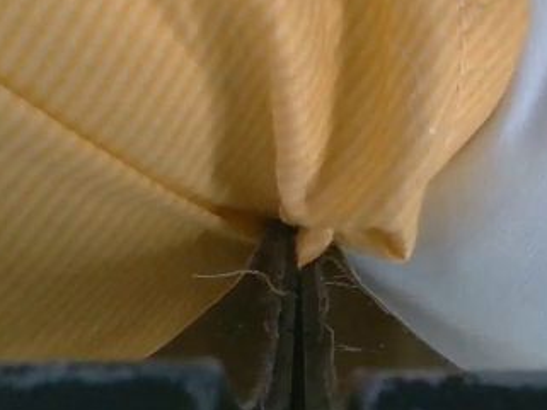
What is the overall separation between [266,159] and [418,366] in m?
0.064

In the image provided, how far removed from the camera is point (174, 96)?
130 millimetres

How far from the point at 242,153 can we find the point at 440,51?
0.041 m

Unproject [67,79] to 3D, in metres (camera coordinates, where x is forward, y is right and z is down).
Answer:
(0.125, -0.035, -0.022)

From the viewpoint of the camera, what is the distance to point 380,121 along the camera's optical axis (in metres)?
0.134

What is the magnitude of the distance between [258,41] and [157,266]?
0.048 m

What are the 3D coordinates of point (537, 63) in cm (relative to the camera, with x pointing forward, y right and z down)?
(14.3, 5.3, -2.8)

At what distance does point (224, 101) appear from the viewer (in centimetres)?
13.1

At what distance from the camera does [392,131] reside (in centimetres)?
13.3

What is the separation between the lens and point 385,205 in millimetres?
135

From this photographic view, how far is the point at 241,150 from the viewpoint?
0.135 meters

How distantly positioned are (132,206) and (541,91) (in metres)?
0.083

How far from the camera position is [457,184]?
14.8cm

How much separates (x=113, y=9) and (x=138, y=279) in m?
0.052

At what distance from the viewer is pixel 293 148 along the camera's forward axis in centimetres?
13.3

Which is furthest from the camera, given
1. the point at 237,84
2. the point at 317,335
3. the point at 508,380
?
the point at 237,84

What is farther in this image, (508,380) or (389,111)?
(389,111)

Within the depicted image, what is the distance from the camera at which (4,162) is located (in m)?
0.128

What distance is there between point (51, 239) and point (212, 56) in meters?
0.044

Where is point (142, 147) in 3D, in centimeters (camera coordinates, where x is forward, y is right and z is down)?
(13.2, -2.3, -1.1)

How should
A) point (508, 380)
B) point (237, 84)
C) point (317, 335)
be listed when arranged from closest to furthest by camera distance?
point (508, 380)
point (317, 335)
point (237, 84)

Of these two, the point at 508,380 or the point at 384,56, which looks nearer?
the point at 508,380

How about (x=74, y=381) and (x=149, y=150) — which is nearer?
(x=74, y=381)
